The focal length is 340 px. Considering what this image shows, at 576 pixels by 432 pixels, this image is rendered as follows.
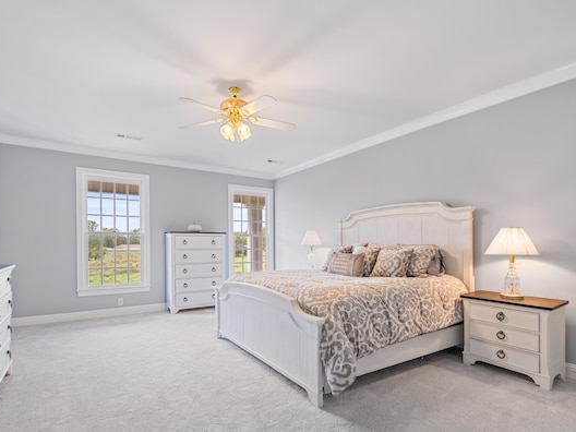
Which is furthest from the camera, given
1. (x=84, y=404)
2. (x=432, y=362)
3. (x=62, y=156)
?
(x=62, y=156)

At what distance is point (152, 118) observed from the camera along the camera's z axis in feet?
12.6

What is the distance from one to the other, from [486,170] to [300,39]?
93.4 inches

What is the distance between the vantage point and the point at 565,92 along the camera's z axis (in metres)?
2.96

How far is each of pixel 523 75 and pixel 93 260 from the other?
5.84m

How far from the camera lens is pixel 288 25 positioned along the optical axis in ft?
7.26

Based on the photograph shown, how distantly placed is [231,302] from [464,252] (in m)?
2.54

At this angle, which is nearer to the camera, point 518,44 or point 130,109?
point 518,44

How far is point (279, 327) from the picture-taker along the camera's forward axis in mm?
2863

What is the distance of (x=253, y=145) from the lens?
501 cm

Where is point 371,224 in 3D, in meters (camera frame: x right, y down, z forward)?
(1.14, 0.11, 4.65)

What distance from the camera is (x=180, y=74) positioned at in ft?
9.21

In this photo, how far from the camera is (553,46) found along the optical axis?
255cm

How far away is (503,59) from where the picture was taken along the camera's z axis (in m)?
2.73

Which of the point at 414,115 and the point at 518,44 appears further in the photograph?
the point at 414,115

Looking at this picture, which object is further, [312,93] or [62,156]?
[62,156]

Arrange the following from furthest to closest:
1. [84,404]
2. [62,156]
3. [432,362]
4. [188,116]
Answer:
[62,156], [188,116], [432,362], [84,404]

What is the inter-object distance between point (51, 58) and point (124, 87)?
23.7 inches

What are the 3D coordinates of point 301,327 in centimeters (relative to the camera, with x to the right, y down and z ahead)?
(10, 85, 257)

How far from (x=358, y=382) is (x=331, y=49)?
8.59ft

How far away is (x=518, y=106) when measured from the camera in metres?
3.25

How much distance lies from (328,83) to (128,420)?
303 centimetres

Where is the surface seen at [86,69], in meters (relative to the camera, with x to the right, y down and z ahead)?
(-1.64, -1.20, 2.72)
